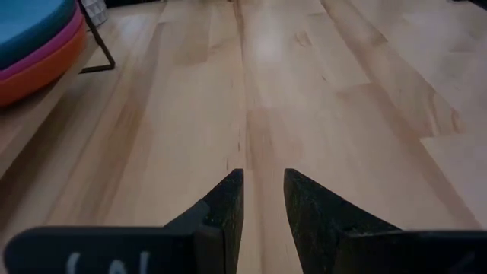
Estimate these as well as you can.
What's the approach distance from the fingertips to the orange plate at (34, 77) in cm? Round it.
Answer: 12
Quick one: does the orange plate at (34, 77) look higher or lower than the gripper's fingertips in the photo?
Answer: higher
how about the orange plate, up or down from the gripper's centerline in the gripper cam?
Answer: up
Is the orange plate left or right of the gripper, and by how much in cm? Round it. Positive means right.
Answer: -19
